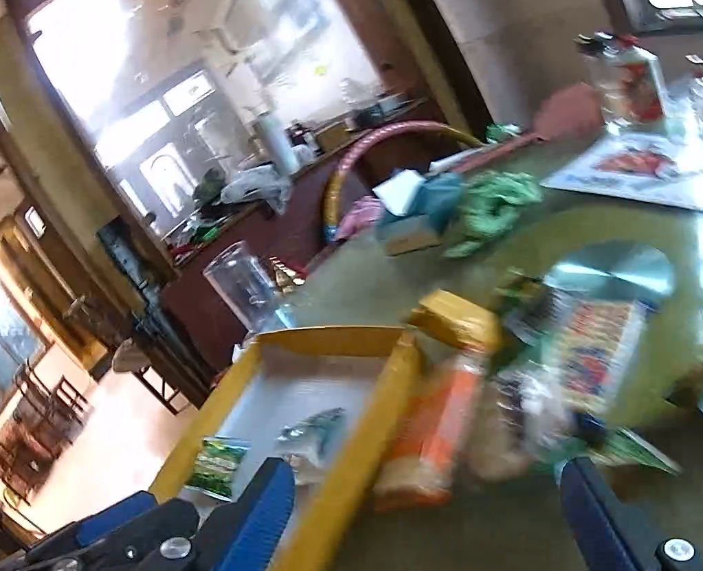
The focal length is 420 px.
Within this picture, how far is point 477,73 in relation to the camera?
5.594 feet

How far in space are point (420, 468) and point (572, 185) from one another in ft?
1.44

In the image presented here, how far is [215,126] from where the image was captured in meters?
1.49

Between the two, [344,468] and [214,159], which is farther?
[214,159]

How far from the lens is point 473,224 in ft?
1.58

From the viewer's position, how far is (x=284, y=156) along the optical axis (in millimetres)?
1489

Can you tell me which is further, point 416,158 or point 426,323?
point 416,158

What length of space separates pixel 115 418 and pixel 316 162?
3.07 m

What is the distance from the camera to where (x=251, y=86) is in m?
1.51

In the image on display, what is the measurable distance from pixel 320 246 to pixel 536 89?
120.5 centimetres

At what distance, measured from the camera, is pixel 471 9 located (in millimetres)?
1628

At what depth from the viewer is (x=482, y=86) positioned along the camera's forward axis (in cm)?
172.1

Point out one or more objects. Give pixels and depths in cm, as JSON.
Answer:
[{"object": "tray", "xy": [327, 335], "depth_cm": 41.2}, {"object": "orange pack", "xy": [430, 431], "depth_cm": 24.8}, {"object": "tissue box", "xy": [423, 205], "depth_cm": 55.1}]

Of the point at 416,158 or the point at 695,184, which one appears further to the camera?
the point at 416,158

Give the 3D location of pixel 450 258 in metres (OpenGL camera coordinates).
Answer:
(0.117, 0.033, -0.499)

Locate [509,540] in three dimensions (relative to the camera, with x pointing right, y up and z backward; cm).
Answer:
(9.7, -16.1, -22.0)

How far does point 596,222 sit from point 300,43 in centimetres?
157.8

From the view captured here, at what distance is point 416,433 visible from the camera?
0.26 meters
